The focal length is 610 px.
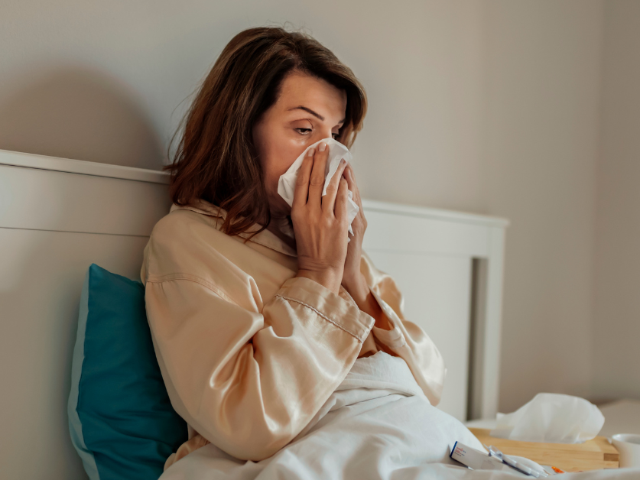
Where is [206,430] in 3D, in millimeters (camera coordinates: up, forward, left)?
(-253, 796, 150)

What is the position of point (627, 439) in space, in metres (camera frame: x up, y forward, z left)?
(-0.37, 1.18, -0.57)

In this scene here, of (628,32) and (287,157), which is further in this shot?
(628,32)

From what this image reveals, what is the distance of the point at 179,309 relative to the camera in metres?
0.85

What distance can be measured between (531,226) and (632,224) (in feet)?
1.57

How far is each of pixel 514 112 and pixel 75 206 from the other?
5.30 feet

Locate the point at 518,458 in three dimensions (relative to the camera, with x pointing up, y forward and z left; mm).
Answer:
(-341, 970, -308)

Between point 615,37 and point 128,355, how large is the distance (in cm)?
238

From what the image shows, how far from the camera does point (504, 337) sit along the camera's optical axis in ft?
6.88

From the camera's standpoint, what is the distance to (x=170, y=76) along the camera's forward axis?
1127 millimetres

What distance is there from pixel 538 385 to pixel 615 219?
73cm

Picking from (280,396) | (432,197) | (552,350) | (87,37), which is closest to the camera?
(280,396)

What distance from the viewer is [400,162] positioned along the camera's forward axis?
167 cm

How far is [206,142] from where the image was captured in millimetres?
1000

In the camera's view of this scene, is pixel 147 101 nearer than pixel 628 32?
Yes

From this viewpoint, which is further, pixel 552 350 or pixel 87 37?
pixel 552 350

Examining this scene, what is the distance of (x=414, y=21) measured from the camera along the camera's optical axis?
5.59ft

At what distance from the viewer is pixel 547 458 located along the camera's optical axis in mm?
1182

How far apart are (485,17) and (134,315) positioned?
61.3 inches

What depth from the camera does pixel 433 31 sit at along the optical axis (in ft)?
5.80

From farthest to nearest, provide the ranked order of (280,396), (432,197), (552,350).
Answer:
(552,350) > (432,197) > (280,396)

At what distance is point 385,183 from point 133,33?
786 mm

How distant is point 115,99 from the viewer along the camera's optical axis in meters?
1.04
